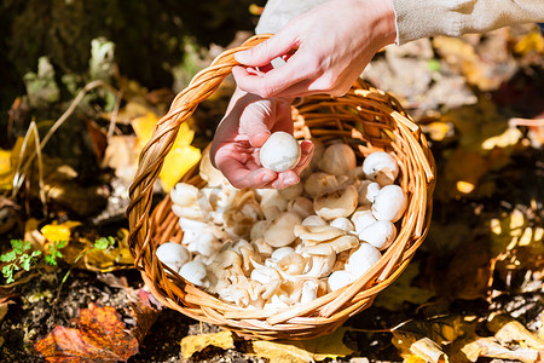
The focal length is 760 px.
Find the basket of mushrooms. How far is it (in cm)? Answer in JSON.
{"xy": [289, 225], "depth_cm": 83.1}
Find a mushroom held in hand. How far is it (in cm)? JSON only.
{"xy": [279, 153], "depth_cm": 74.8}
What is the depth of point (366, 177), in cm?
88.1
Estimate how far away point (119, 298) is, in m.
0.877
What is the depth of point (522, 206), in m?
0.987
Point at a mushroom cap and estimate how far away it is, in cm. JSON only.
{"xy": [336, 203], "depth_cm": 83.9}
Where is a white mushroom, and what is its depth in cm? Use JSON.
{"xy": [317, 232], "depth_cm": 79.8}
